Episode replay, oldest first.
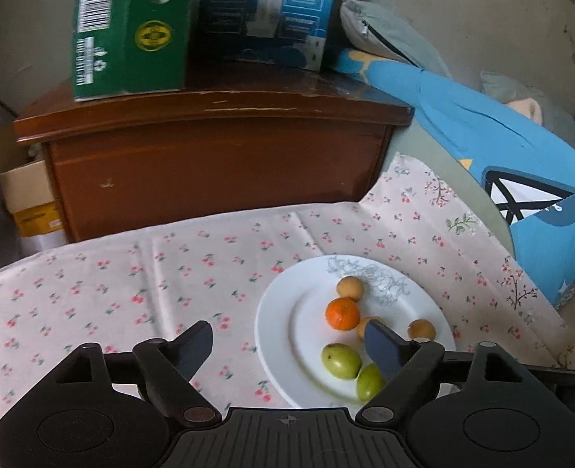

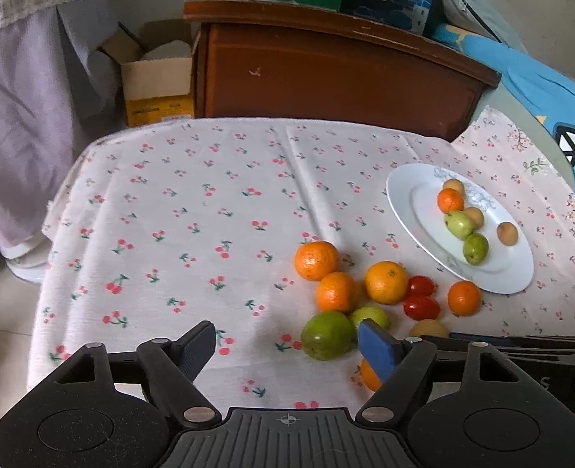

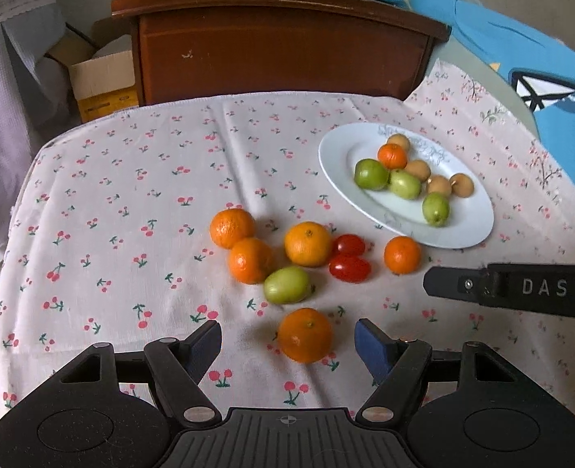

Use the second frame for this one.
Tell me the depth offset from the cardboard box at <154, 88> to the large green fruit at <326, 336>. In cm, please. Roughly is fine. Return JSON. {"answer_cm": -27}
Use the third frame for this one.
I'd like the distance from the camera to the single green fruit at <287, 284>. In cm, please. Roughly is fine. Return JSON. {"answer_cm": 19}
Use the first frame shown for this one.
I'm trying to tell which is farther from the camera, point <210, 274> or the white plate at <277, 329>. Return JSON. {"answer": "point <210, 274>"}
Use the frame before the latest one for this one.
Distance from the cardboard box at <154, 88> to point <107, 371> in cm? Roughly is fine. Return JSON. {"answer_cm": 50}
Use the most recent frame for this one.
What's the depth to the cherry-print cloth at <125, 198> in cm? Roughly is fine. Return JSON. {"answer_cm": 24}
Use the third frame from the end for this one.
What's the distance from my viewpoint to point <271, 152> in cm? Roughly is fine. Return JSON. {"answer_cm": 36}
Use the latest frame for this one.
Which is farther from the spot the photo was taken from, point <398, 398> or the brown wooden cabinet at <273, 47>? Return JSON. {"answer": "brown wooden cabinet at <273, 47>"}
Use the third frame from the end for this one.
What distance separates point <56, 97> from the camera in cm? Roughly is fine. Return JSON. {"answer_cm": 25}
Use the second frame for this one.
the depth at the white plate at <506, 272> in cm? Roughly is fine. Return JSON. {"answer_cm": 26}
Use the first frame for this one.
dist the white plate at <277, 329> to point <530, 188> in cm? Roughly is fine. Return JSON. {"answer_cm": 30}
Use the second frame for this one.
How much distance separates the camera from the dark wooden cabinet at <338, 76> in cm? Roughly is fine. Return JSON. {"answer_cm": 37}
